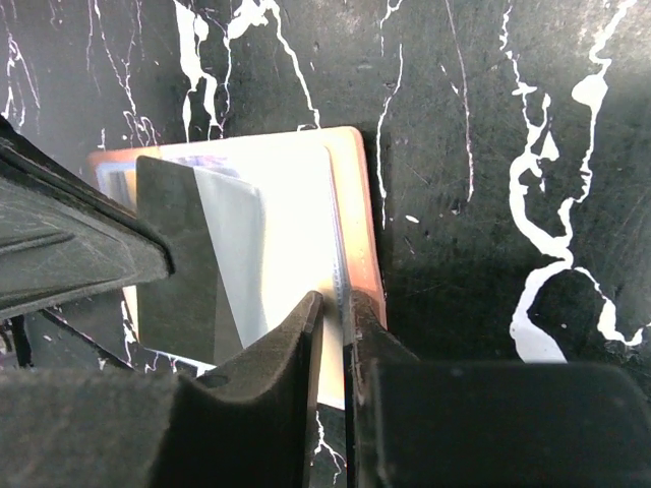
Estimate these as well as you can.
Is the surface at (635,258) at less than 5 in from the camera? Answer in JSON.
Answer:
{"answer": true}
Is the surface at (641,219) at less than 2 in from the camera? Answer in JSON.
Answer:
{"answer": false}
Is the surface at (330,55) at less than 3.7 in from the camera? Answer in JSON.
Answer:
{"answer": false}
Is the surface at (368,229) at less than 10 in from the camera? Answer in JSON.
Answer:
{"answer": true}
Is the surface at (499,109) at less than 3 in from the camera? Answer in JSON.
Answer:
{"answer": false}
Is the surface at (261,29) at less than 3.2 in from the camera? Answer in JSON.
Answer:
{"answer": false}
